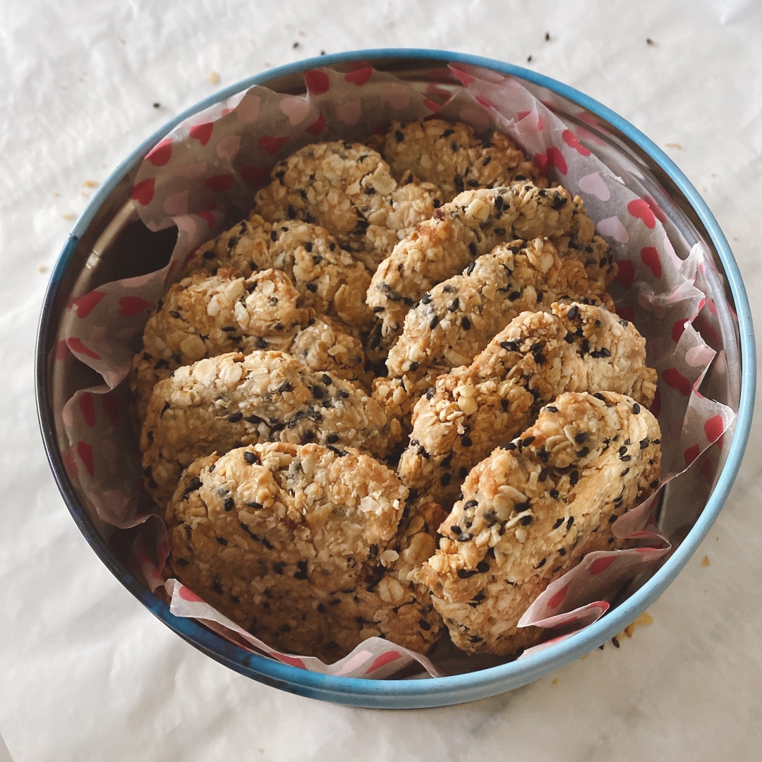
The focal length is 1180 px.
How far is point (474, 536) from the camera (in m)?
0.292
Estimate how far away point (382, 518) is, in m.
0.300
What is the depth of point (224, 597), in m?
0.320
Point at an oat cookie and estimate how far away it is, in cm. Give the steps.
Location: (297, 548)
Edge pixels: (180, 484), (439, 626)
Apparent span = √((439 - 180)² + (626 - 484)²) = 295 px
Real span ≈ 7.8 cm
Distance = focal length · real span / apparent span = 1180 · 7.8 / 295 = 31.2 cm
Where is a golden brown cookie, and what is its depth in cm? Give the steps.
Location: (539, 513)
Edge pixels: (447, 625), (635, 401)
Apparent span = √((635 - 447)² + (625 - 401)²) = 292 px
Real span ≈ 7.3 cm
Distance = focal length · real span / apparent span = 1180 · 7.3 / 292 = 29.5 cm
